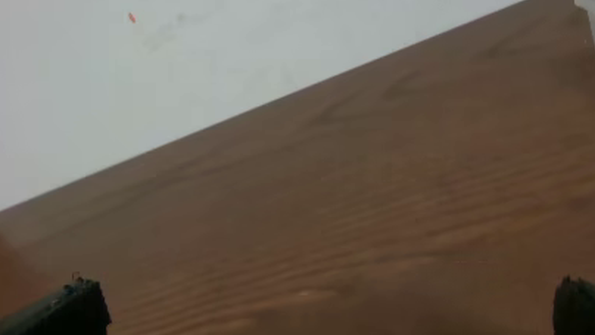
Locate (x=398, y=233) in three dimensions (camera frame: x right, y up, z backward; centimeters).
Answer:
(7.4, -4.8, -34.7)

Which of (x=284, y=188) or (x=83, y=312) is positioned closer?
(x=83, y=312)

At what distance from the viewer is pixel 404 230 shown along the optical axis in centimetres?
34.7

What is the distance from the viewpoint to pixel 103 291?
44.6 centimetres

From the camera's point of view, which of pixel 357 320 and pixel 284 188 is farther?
pixel 284 188

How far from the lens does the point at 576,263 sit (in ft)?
0.879

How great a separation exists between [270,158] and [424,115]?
0.168 metres

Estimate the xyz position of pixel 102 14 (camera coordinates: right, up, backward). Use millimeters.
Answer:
(-231, 182, -568)

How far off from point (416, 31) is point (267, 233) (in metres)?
0.328

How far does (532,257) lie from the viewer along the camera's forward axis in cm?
28.4

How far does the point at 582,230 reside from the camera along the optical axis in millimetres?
282

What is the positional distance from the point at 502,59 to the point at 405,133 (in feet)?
0.463

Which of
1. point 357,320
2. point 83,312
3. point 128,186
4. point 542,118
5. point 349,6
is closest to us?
point 83,312

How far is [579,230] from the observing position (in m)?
0.283

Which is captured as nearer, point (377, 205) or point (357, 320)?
point (357, 320)

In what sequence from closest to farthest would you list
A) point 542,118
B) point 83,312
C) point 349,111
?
point 83,312
point 542,118
point 349,111

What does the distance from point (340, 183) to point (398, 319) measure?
0.157 m

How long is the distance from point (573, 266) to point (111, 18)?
0.540 metres

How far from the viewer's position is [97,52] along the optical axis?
1.949ft

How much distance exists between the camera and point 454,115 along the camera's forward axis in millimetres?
435

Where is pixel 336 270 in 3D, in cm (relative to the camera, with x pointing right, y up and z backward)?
(2.8, -7.3, -34.4)

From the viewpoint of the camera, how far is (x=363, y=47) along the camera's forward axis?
0.590 m

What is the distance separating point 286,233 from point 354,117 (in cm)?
16.9
